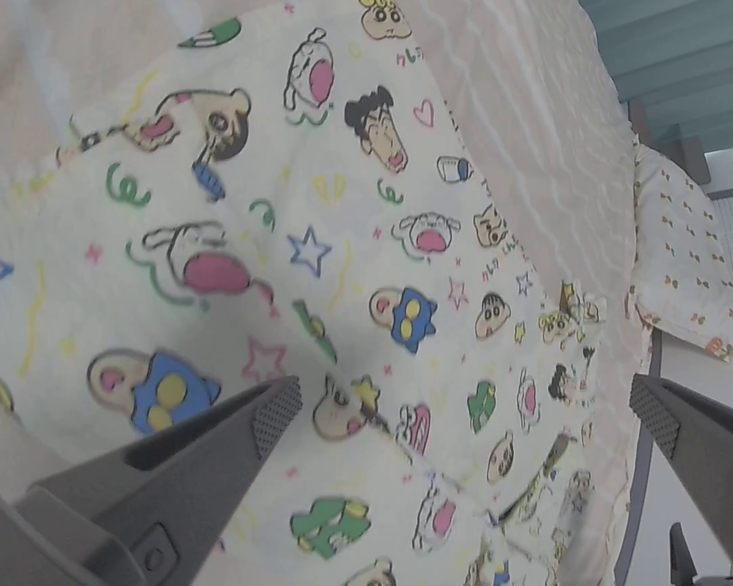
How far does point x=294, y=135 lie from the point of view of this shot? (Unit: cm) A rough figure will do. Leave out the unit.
19
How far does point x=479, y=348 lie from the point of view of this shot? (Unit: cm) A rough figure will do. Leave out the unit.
30
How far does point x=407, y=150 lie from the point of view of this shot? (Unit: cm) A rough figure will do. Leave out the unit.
24
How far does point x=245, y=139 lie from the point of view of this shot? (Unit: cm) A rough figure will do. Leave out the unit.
17
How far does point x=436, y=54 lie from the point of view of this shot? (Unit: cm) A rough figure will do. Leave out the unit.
27
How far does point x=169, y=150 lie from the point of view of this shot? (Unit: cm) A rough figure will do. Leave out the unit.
14
